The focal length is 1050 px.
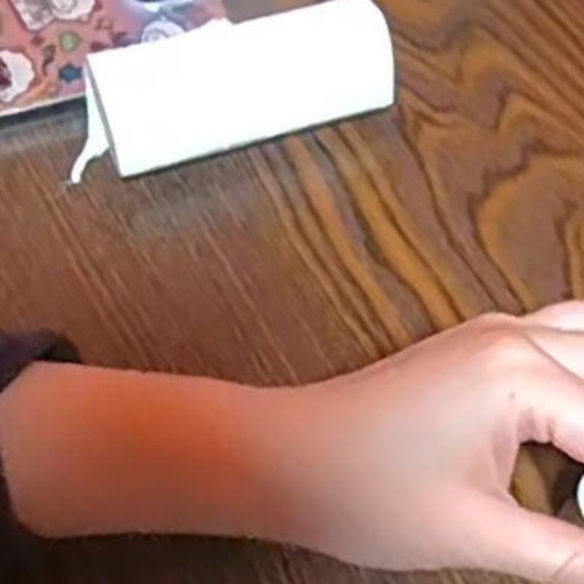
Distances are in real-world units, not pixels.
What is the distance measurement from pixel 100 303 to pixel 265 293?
5.5cm

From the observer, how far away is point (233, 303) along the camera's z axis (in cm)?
35.1

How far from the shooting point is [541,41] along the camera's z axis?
1.384 ft

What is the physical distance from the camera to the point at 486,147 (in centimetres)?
38.8

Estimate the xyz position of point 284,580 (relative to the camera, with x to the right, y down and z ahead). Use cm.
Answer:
(-0.2, 8.2, 29.7)

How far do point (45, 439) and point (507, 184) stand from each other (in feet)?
0.64

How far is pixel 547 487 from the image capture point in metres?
0.31

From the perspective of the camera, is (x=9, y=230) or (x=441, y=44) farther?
(x=441, y=44)

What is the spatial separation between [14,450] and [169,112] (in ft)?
0.49

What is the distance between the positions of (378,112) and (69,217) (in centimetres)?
11.8

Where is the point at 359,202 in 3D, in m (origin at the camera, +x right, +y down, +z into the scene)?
(0.024, -0.032, 0.375)

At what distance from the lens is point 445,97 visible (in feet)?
1.31

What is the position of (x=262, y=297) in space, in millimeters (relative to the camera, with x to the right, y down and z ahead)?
(-10, 2, 353)

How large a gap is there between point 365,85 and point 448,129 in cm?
3.8

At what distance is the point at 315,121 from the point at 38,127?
0.332ft

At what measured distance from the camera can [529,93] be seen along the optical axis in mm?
403

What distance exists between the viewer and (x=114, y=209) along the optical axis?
374 millimetres

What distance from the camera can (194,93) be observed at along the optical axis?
37.0 centimetres

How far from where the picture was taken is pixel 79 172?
1.246ft
